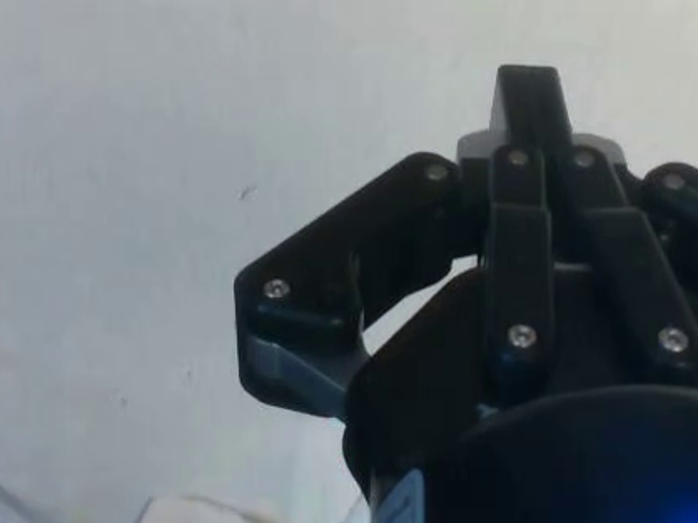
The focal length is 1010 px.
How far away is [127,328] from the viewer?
732mm

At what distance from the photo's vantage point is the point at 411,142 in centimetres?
61.7

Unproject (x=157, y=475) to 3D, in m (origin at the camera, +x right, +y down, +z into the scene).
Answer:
(-0.155, 0.174, 0.839)

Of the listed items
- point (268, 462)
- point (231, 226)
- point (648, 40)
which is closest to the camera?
point (648, 40)

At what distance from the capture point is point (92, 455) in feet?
2.713

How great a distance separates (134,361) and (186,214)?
5.85 inches

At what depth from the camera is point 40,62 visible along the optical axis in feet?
1.962

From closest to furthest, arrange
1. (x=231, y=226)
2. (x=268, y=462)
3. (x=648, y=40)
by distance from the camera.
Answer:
(x=648, y=40)
(x=231, y=226)
(x=268, y=462)

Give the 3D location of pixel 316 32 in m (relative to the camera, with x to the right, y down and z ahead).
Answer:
(-0.018, -0.129, 0.575)

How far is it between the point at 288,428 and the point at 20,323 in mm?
212

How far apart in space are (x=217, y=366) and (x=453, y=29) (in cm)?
31.8

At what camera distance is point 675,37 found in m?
0.563

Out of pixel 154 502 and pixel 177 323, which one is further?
pixel 154 502

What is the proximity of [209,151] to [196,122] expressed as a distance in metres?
0.021

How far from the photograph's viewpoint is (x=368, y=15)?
0.567 meters

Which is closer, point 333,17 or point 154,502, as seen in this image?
point 333,17

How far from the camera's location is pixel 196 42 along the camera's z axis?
0.584m

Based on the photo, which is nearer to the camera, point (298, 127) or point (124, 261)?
point (298, 127)

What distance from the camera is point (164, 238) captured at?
677mm

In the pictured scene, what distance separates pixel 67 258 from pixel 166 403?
0.496ft

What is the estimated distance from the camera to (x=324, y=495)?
33.23 inches

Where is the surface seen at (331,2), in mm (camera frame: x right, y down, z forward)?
(-10, -143, 563)

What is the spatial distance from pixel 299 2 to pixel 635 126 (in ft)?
0.691
